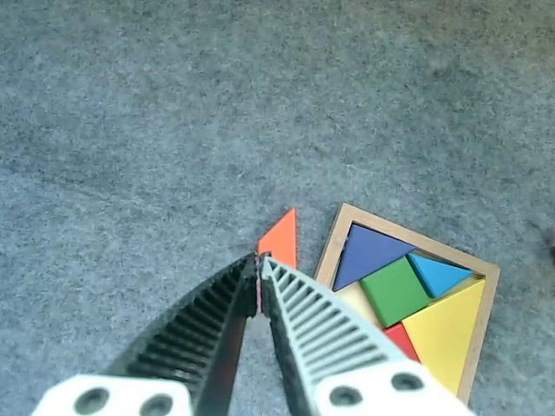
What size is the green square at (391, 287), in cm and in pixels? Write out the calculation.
Actual size ≈ 3.5 cm
Edges: (381, 268), (407, 316)
Apparent size = √((407 − 381)² + (316 − 268)²) = 55 px
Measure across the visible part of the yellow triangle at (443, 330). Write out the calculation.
Actual size ≈ 4.7 cm
Edges: (403, 320), (471, 337)
Apparent size = √((471 − 403)² + (337 − 320)²) = 70 px
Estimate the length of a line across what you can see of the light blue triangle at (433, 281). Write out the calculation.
Actual size ≈ 2.3 cm
Edges: (430, 295), (439, 263)
Apparent size = √((439 − 430)² + (295 − 263)²) = 33 px
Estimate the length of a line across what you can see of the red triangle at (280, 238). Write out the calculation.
Actual size ≈ 2.3 cm
Edges: (262, 238), (296, 238)
Apparent size = 296 − 262 = 34 px
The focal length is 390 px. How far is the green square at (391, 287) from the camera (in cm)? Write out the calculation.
Distance from the camera = focal length × actual size ÷ apparent size = 390 × 3.5 ÷ 55 = 24.8 cm
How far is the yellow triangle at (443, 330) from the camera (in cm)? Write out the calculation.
Distance from the camera = focal length × actual size ÷ apparent size = 390 × 4.7 ÷ 70 = 26.2 cm
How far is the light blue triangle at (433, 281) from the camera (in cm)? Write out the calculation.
Distance from the camera = focal length × actual size ÷ apparent size = 390 × 2.3 ÷ 33 = 27.2 cm
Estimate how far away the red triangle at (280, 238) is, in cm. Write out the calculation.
Distance from the camera = focal length × actual size ÷ apparent size = 390 × 2.3 ÷ 34 = 26.4 cm
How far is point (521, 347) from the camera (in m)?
0.273
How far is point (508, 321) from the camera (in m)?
0.277
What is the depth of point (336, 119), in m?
0.294
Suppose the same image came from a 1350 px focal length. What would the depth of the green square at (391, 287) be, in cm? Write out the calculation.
Distance from the camera = focal length × actual size ÷ apparent size = 1350 × 3.5 ÷ 55 = 85.9 cm
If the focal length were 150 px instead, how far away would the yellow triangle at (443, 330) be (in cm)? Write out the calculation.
Distance from the camera = focal length × actual size ÷ apparent size = 150 × 4.7 ÷ 70 = 10.1 cm
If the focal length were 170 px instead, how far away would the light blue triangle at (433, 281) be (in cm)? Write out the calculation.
Distance from the camera = focal length × actual size ÷ apparent size = 170 × 2.3 ÷ 33 = 11.8 cm
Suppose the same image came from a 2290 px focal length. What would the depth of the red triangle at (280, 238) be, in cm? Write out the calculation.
Distance from the camera = focal length × actual size ÷ apparent size = 2290 × 2.3 ÷ 34 = 154.9 cm
